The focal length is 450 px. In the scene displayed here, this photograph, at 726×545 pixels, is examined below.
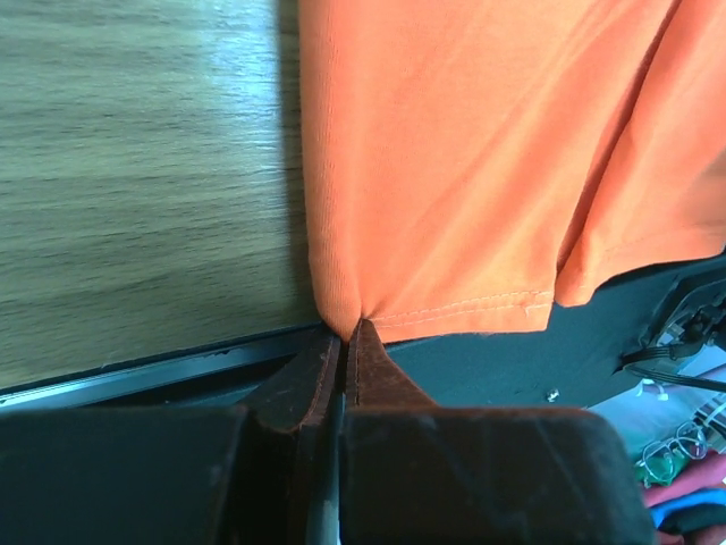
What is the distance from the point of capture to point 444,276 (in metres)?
0.139

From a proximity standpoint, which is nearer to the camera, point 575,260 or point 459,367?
point 575,260

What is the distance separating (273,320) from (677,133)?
0.150 meters

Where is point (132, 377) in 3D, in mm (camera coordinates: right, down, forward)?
(-60, 25, 113)

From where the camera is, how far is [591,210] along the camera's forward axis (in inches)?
6.20

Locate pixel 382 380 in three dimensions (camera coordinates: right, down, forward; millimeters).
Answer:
(3, 21, 91)

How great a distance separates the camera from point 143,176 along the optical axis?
8.5cm

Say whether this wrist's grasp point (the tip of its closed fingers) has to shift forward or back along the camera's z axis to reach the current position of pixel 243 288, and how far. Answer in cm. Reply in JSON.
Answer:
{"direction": "back", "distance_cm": 3.6}

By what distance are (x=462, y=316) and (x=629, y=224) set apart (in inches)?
3.03

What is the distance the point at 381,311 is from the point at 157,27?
9.0cm

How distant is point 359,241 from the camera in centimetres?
11.6

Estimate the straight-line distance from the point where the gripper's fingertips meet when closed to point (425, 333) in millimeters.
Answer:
26

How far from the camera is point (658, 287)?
24.8 centimetres

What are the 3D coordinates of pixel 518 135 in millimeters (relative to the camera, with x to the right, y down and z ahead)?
(42, -40, 123)

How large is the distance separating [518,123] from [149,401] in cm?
12.7

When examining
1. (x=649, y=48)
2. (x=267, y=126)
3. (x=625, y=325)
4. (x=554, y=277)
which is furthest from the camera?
(x=625, y=325)

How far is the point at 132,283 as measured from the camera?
9.8cm

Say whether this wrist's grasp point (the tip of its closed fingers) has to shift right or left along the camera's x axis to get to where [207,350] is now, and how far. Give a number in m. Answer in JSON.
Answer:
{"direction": "left", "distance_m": 0.037}

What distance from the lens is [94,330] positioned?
0.100 meters

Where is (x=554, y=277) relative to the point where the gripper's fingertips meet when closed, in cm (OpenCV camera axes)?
(7.6, -1.7, 1.5)

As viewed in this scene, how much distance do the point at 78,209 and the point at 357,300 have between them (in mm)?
69

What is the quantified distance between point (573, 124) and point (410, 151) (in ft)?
0.181

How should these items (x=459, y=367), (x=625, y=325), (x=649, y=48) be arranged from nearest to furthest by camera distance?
(x=649, y=48) → (x=459, y=367) → (x=625, y=325)

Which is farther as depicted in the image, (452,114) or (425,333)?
(425,333)

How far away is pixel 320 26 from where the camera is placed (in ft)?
0.267

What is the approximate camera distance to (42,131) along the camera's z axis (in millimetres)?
73

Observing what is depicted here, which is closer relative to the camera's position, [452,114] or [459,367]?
[452,114]
